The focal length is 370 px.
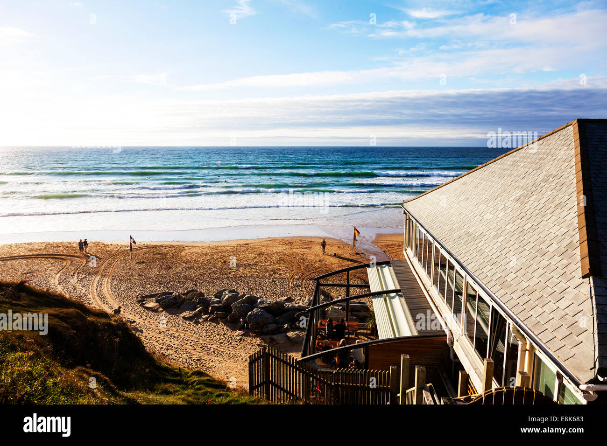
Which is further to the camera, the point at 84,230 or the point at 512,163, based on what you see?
the point at 84,230

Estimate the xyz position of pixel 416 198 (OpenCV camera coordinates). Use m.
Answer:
(4.26, -0.94, 14.04)

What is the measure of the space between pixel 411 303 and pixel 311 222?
78.1ft

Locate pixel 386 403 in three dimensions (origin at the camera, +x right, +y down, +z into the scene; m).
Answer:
(1.65, 3.61, 7.43)

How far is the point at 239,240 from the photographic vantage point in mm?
27672

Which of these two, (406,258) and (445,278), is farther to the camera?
(406,258)

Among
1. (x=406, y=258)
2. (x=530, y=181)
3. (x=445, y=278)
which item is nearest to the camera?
(x=530, y=181)

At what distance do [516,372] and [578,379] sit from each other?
2.11 meters

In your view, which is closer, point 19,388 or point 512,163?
point 19,388

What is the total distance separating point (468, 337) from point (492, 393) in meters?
3.04

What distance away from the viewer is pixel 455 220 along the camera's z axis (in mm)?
9250

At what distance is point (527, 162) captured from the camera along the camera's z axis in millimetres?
8227

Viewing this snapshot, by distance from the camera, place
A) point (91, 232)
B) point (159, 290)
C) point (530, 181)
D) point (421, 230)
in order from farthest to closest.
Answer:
point (91, 232) > point (159, 290) > point (421, 230) > point (530, 181)

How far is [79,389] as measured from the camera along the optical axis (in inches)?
246

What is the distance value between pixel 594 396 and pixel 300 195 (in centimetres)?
4661

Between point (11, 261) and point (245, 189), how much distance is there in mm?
32173

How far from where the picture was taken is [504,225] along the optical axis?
701 centimetres

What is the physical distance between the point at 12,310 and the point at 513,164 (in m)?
12.5

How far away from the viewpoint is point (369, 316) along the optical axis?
1457cm

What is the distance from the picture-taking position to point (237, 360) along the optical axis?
12.2 metres

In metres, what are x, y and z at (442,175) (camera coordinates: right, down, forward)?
(27.20, -9.25, 72.81)

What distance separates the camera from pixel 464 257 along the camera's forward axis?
7.26m

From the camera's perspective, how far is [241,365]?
39.1ft
